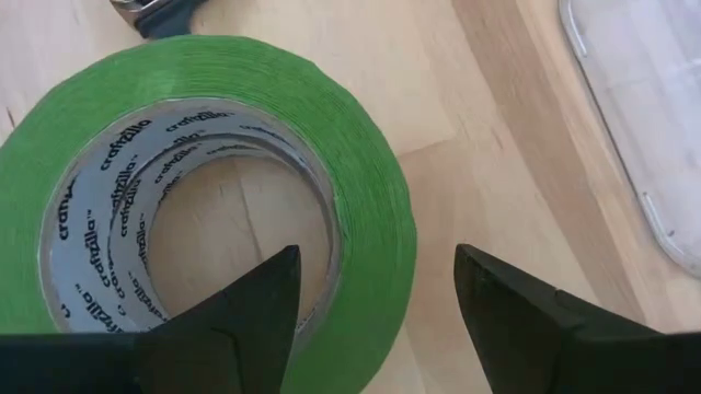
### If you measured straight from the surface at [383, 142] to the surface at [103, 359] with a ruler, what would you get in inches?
3 inches.

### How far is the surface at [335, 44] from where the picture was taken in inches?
6 inches.

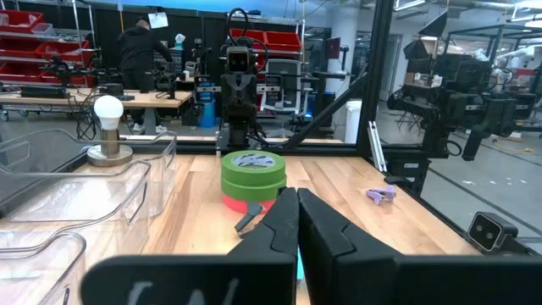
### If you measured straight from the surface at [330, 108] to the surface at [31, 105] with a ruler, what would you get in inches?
83 inches.

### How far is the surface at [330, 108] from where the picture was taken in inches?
30 inches.

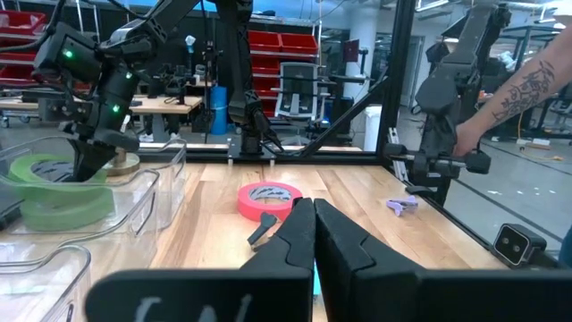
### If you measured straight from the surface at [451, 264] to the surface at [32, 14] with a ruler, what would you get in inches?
194 inches.

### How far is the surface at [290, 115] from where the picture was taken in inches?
137 inches.

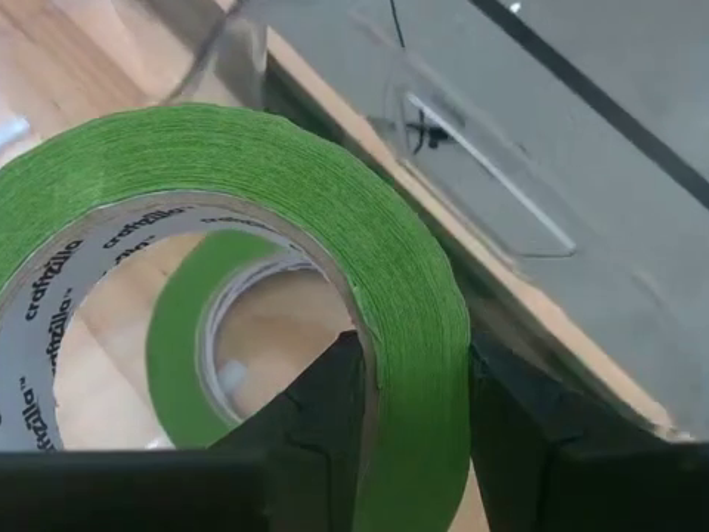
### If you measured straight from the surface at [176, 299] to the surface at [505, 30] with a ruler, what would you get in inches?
52 inches.

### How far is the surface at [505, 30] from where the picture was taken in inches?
50 inches.

